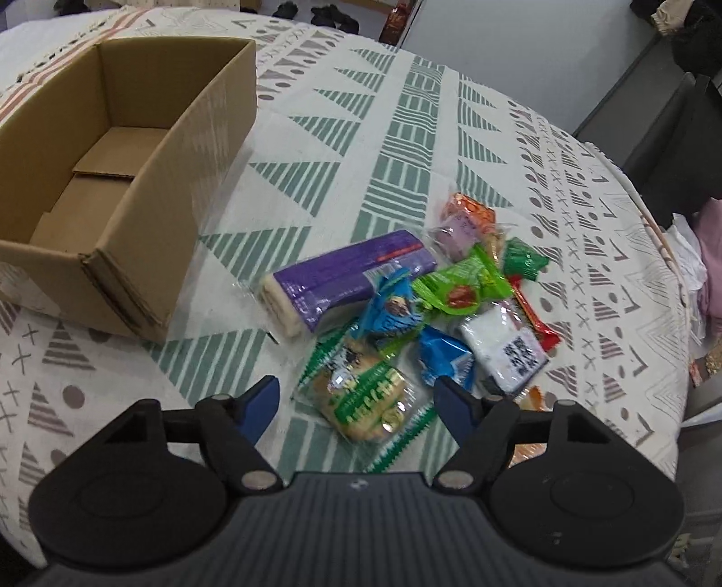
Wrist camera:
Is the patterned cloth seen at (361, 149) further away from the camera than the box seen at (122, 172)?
Yes.

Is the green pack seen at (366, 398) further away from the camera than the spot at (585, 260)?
No.

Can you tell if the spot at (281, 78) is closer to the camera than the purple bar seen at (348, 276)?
No.

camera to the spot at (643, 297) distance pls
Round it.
About 32 centimetres.

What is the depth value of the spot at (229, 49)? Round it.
About 17 centimetres.

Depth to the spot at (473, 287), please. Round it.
About 20 centimetres.

